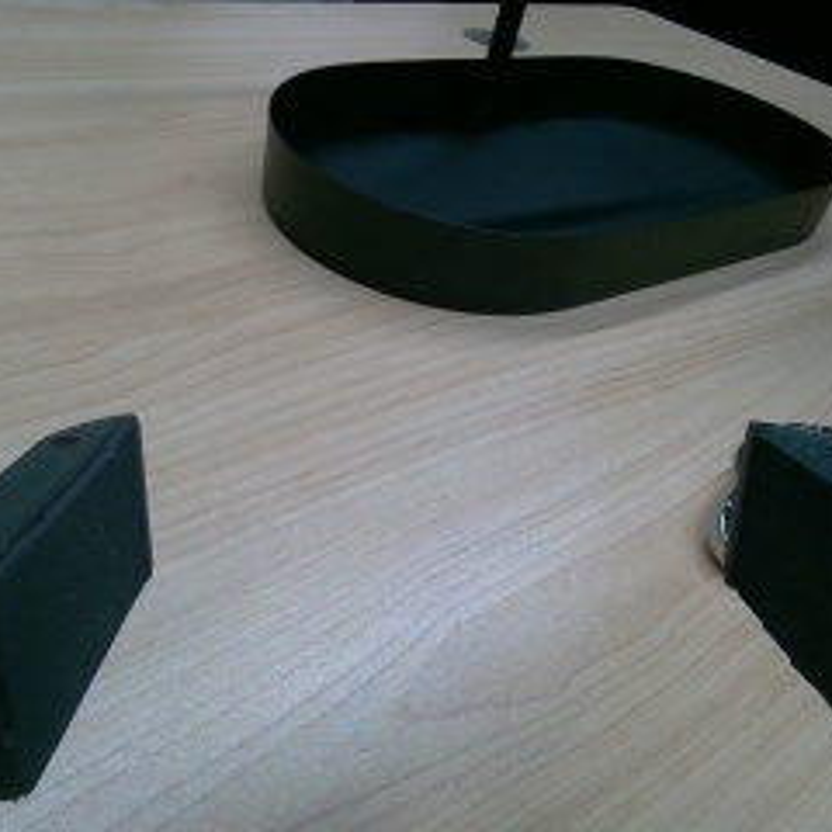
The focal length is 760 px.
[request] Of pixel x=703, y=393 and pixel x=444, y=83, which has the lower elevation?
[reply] Pixel x=703, y=393
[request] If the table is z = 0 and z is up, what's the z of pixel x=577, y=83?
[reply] 0.022 metres
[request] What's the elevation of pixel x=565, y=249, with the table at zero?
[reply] 0.026 metres
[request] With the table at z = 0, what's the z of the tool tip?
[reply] 0.058 metres
